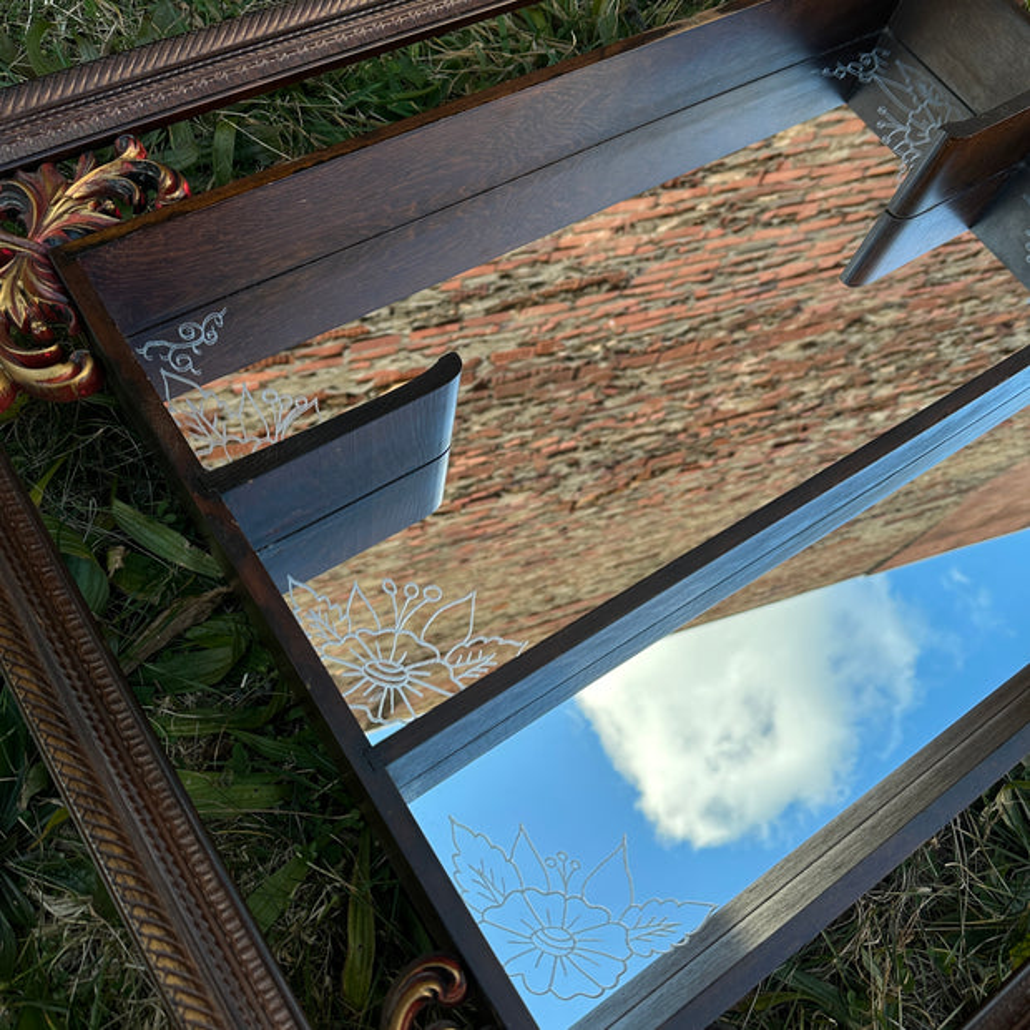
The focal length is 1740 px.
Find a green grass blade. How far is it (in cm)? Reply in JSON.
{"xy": [163, 542], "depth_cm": 115.5}
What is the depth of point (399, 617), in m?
1.184
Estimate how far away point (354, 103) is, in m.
1.405
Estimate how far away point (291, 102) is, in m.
1.396
